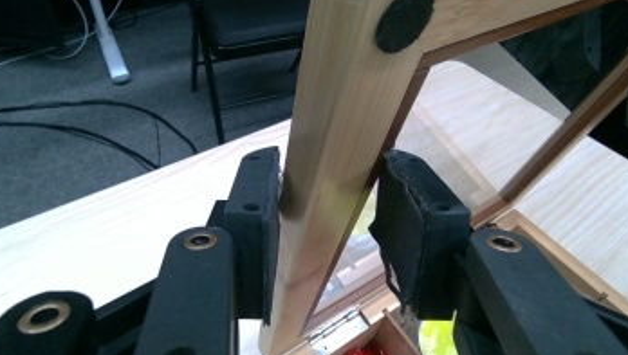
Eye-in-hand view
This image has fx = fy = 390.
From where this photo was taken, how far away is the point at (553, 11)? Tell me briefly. That's 3.8 inches.
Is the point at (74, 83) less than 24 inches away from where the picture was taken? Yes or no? No
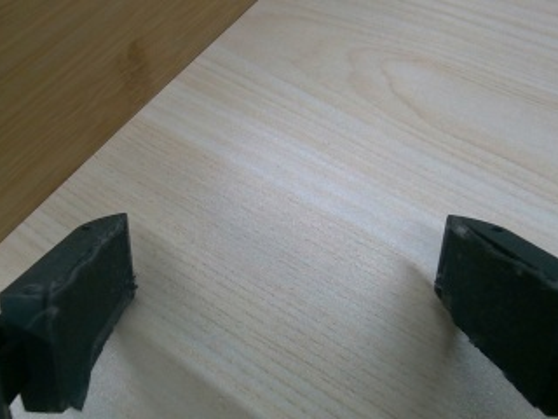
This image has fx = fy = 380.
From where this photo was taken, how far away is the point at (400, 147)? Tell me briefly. That's 5.0 inches.
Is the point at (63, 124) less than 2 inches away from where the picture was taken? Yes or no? No
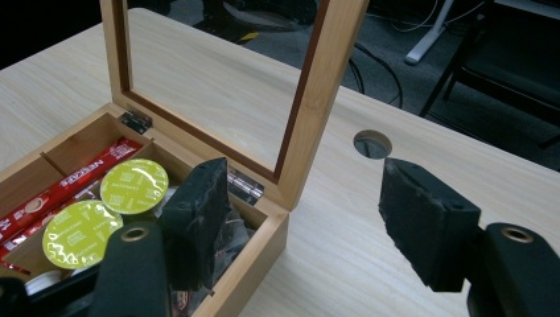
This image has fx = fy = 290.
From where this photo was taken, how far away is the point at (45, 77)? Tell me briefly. That's 17.5 inches.
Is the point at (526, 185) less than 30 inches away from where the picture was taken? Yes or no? Yes
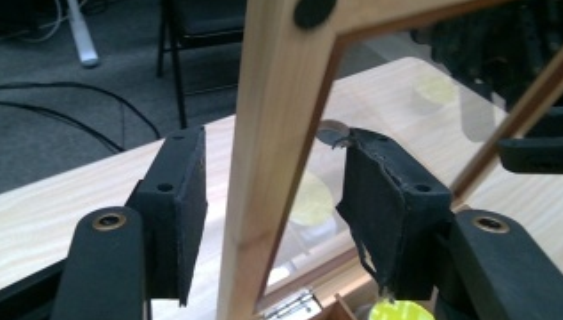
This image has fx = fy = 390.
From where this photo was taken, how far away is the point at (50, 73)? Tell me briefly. That's 57.7 inches.
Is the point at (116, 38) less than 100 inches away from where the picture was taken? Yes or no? Yes
